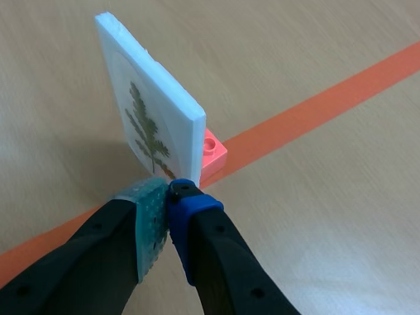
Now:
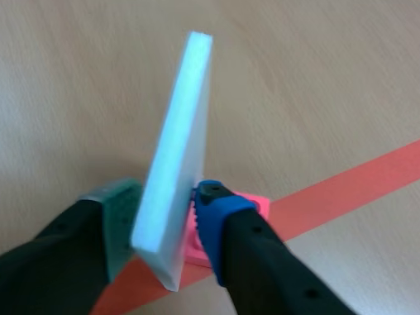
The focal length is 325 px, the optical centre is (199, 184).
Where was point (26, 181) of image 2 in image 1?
[5, 157]
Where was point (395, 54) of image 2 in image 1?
[311, 18]
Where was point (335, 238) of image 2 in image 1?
[265, 171]
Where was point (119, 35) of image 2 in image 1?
[71, 32]
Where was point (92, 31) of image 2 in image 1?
[48, 32]
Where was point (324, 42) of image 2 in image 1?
[248, 16]
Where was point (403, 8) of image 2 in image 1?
out of view
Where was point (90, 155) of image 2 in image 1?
[56, 130]
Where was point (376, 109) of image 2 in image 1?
[296, 65]
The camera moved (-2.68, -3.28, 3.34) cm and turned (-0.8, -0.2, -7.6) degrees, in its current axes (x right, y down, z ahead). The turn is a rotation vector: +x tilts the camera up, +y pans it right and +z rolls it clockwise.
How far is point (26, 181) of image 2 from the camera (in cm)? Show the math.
In image 1: (5, 157)
Lens distortion: small
With the camera's turn undone = (5, 157) rotated by (0.8, 0.2, 7.6) degrees = (12, 127)
Parallax in y = 127 - 181 = -54 px
Pixels from centre = 127 - 184 = -57 px
Depth = (focal length * move down - pixels from centre * move ahead) / parallax = (325 * (-3.28) - (-57) * 3.34) / (-54) = (-1066 - (-190.38)) / (-54) = -875.62 / (-54) = 16.2 cm
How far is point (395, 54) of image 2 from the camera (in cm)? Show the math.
In image 1: (311, 18)
Lens distortion: small
With the camera's turn undone = (311, 18) rotated by (0.8, 0.2, 7.6) degrees = (335, 29)
Parallax in x = 335 - 395 = -60 px
Pixels from centre = 335 - 199 = 136 px
Depth = (focal length * move right - pixels from centre * move ahead) / parallax = (325 * (-2.68) - 136 * 3.34) / (-60) = (-871 - 454.24) / (-60) = -1325.24 / (-60) = 22.1 cm
